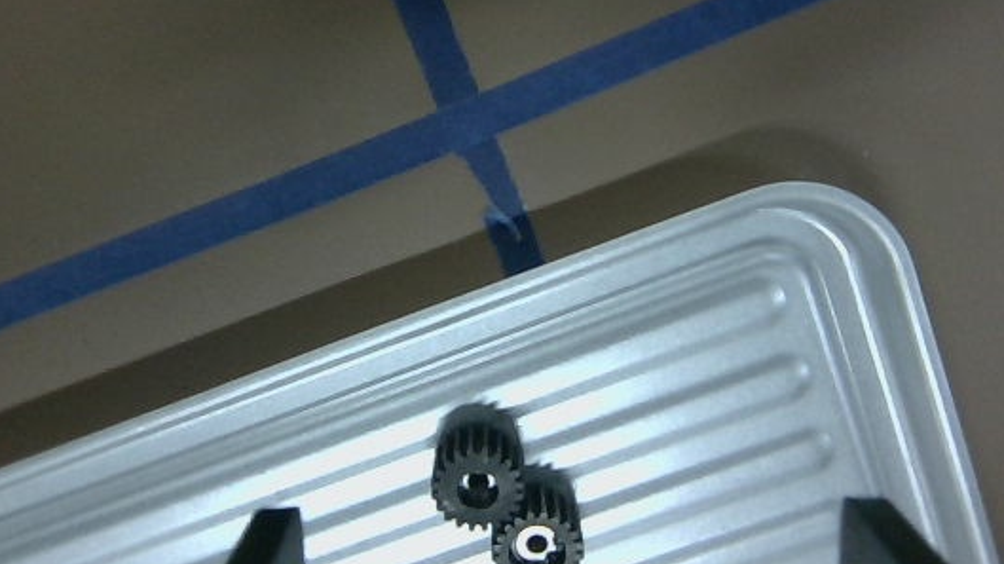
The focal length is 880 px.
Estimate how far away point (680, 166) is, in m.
0.198
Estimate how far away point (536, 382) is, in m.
0.207
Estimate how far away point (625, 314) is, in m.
0.204
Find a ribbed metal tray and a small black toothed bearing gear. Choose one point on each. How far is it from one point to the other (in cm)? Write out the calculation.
Ribbed metal tray: pixel (727, 367), depth: about 20.7 cm
Small black toothed bearing gear: pixel (538, 545), depth: about 20.6 cm
Offset across the image: about 6.1 cm
Depth offset = 20.7 - 20.6 = 0.1 cm
Distance = sqrt(offset across the image^2 + depth offset^2) = sqrt(6.1^2 + 0.1^2) = 6.1 cm
